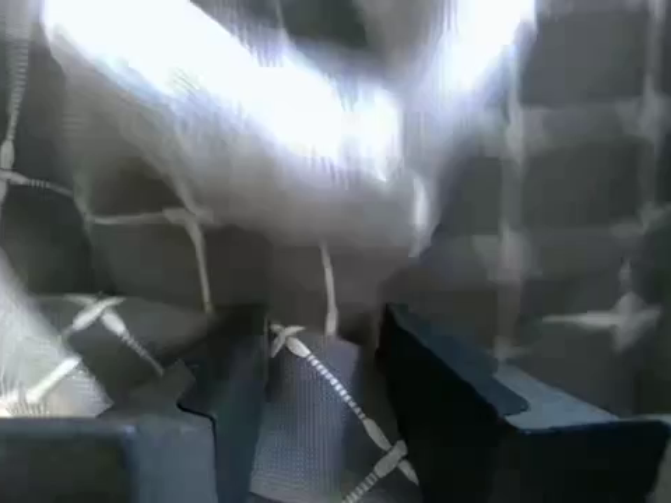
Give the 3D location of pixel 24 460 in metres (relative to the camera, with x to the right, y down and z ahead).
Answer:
(-0.024, 0.016, 0.032)

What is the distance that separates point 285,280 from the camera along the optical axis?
0.353 ft

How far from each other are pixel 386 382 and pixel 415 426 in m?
0.016

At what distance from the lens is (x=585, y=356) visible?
11.9cm

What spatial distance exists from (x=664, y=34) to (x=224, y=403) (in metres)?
0.121

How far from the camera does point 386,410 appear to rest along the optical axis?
0.099m

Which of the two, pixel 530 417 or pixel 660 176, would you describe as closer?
pixel 530 417

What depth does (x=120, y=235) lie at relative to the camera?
0.103m

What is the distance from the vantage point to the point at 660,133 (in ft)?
0.369

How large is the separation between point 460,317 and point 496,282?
0.012 meters

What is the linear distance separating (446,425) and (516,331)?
0.167 ft

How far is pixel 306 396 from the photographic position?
9.7 centimetres

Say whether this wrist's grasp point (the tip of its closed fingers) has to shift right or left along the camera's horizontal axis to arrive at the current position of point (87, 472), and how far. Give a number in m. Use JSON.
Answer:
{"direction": "left", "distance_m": 0.020}

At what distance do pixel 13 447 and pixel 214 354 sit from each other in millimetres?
43

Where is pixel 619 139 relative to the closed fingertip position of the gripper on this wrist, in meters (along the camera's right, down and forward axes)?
(0.066, -0.045, 0.002)

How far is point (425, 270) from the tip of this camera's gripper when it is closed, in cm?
2.5

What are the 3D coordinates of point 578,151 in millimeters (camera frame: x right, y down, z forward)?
(57, -23, 111)

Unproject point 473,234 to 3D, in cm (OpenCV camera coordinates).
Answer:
(3.3, -0.4, 11.2)

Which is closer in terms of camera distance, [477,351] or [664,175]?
[477,351]

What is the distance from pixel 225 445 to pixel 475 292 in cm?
7.3

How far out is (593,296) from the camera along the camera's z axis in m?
0.118

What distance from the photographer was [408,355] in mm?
89

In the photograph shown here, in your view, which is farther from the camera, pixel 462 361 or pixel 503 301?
pixel 503 301

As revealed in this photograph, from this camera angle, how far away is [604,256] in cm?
11.6
